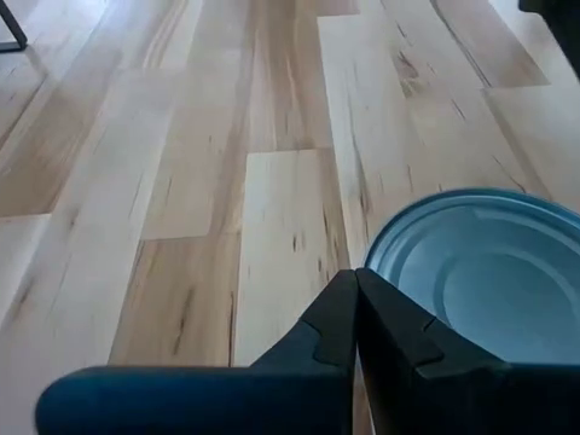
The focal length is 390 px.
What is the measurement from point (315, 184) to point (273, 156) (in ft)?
0.08

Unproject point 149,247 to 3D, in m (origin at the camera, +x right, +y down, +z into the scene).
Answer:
(-0.054, 0.011, 0.155)

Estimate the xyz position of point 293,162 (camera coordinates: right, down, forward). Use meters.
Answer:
(0.002, -0.025, 0.177)

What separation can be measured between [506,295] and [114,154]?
176 millimetres

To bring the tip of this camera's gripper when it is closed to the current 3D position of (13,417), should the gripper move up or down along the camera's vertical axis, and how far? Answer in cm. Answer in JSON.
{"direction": "down", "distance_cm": 3.9}

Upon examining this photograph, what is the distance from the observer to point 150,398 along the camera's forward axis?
0.119ft

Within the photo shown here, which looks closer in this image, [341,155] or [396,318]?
[396,318]

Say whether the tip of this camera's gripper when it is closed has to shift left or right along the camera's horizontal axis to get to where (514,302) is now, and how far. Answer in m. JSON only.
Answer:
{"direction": "right", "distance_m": 0.057}

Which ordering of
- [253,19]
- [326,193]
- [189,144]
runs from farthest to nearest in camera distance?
[253,19], [189,144], [326,193]

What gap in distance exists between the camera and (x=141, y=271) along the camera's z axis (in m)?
0.15

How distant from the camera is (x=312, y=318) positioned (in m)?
0.07

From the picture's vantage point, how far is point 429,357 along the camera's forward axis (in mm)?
58

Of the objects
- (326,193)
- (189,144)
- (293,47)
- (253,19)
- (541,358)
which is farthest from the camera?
(253,19)

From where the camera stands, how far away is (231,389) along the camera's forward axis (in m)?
0.04

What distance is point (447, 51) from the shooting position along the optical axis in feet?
0.72

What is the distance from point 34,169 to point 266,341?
0.456ft

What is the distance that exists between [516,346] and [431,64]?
6.25 inches

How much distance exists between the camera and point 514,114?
18.7 cm

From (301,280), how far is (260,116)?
9.6 centimetres

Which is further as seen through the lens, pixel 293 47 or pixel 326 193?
pixel 293 47

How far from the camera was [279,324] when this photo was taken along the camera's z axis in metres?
0.13

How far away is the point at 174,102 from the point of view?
0.21 metres

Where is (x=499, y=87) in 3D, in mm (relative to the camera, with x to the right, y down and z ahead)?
(111, -69, 199)

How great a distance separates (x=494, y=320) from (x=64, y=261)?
0.516ft

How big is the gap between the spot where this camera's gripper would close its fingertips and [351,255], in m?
0.04

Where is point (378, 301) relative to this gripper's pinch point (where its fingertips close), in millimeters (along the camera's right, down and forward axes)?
(0, -2, -26)

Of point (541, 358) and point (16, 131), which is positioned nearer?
point (541, 358)
